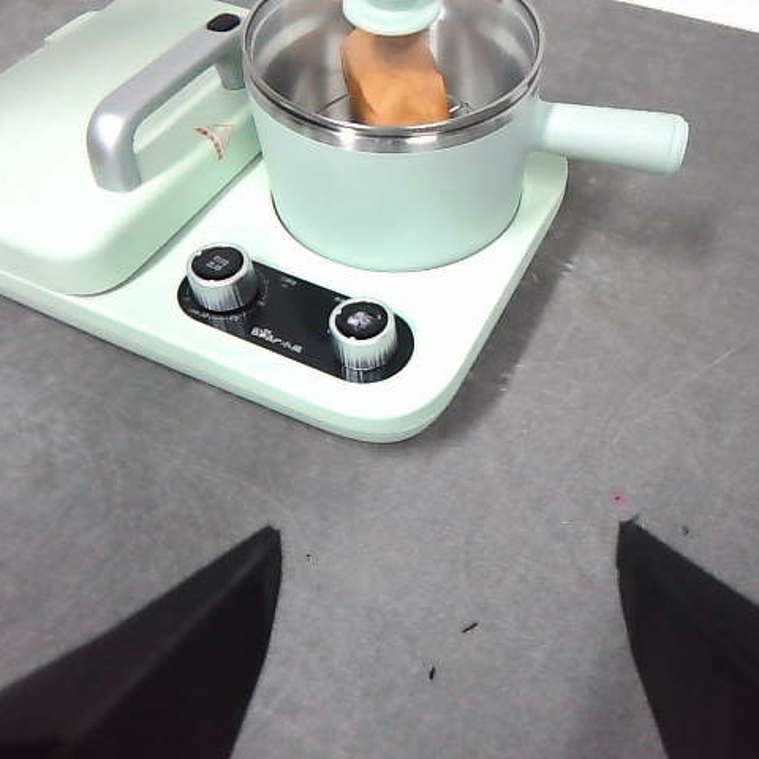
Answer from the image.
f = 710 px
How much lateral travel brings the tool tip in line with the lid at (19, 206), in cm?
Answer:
22.5 cm to the left to line up with the lid at (19, 206).
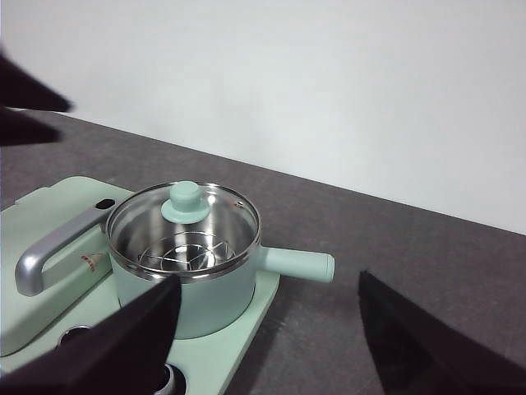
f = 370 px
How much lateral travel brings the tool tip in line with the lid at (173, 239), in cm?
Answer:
11.4 cm to the left to line up with the lid at (173, 239).
